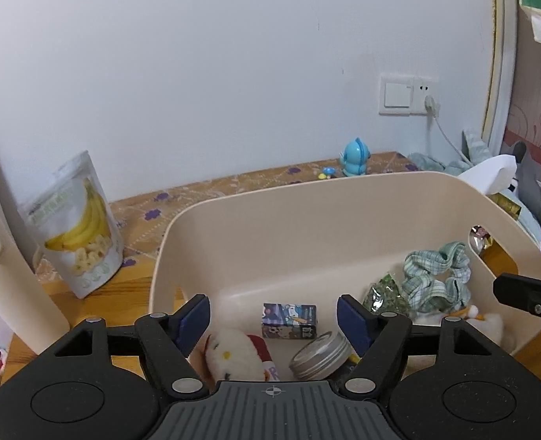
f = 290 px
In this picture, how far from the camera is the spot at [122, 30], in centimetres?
roughly 35.4 centimetres

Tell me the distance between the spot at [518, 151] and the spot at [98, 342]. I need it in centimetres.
roughly 76.3 centimetres

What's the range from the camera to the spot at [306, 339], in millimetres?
roughly 261 millimetres

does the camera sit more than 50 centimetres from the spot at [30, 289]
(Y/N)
N

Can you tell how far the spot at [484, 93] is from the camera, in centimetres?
roughly 59.4 centimetres

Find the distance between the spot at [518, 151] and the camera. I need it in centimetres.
roughly 47.6 centimetres

